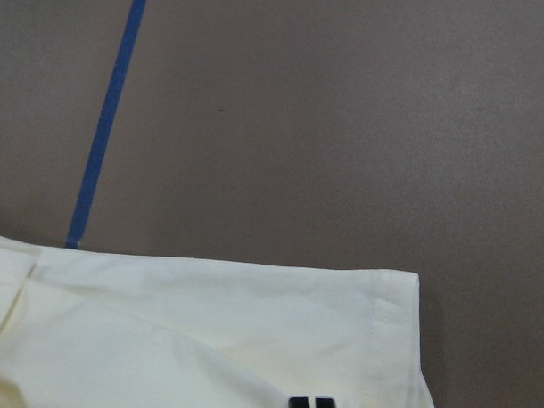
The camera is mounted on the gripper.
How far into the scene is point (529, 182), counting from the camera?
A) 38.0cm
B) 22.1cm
B
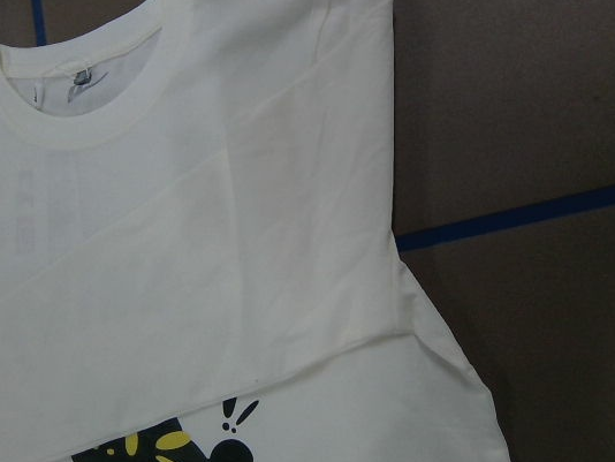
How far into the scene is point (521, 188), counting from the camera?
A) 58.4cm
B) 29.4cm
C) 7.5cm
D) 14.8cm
B
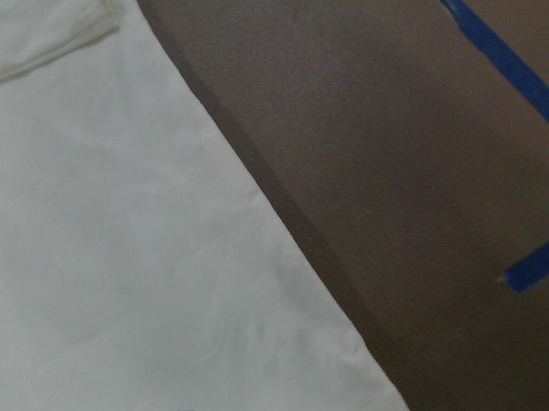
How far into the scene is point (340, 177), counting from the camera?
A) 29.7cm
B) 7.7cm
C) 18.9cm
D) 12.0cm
C
